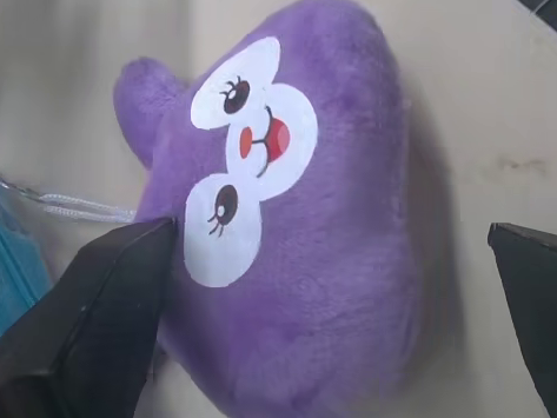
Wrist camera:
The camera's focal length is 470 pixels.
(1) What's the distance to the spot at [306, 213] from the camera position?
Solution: The camera is 8.9 centimetres from the spot at [306, 213].
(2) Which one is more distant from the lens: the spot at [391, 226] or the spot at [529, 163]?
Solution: Farther: the spot at [529, 163]
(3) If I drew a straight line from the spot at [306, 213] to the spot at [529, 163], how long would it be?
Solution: Roughly 6.3 centimetres in a straight line.
